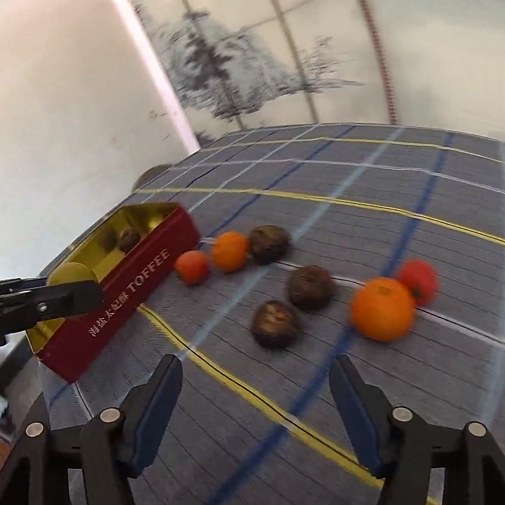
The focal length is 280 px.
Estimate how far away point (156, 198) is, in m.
0.517
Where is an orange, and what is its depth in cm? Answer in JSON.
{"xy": [383, 307], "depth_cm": 14.5}
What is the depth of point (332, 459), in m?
0.121
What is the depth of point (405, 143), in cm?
35.9
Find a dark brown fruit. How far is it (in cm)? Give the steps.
Pixel: (275, 324)
Edge pixels: (255, 312), (295, 339)
Size in pixels = √((295 - 255)² + (339 - 312)²) = 48 px
True size ≈ 3.2 cm
Depth = focal length × true size / size in pixels = 280 × 3.2 / 48 = 18.7 cm
